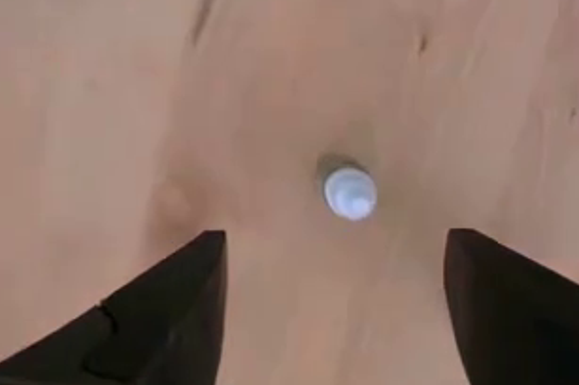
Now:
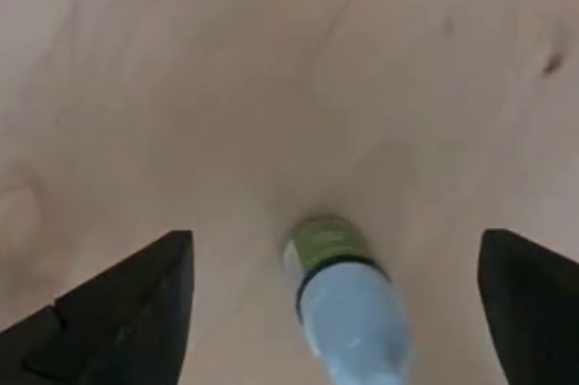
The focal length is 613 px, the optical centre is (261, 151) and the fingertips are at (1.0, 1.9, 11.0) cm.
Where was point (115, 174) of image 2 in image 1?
[220, 164]
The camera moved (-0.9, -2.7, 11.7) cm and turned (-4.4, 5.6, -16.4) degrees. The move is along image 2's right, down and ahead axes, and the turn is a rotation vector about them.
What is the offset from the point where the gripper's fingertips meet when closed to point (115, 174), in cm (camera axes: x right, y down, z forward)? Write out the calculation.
Match in image 1: (220, 164)
Lens distortion: small
Without the rotation = (220, 164) rotated by (4.4, -5.6, 16.4) degrees = (165, 96)
Parallax in y = 96 - 174 = -78 px
Pixels from centre = 96 - 151 = -55 px
Depth = (focal length · move down - pixels from centre · move ahead) / parallax = (613 · (-2.7) - (-55) · 11.7) / (-78) = (-1655.1 - (-643.5)) / (-78) = -1011.6 / (-78) = 13.0 cm
Right of the camera = (x - centre x) · depth / focal length = (115 - 261) · 13.0 / 613 = -3.1 cm
Down from the camera = (y - centre y) · depth / focal length = (174 - 151) · 13.0 / 613 = 0.5 cm
From the fingertips = (right, down, depth) - fingertips = (-3.1, 0.5, 13.0) - (1.0, 1.9, 11.0) = (-4.1, -1.4, 2.0) cm
Between the fingers? no
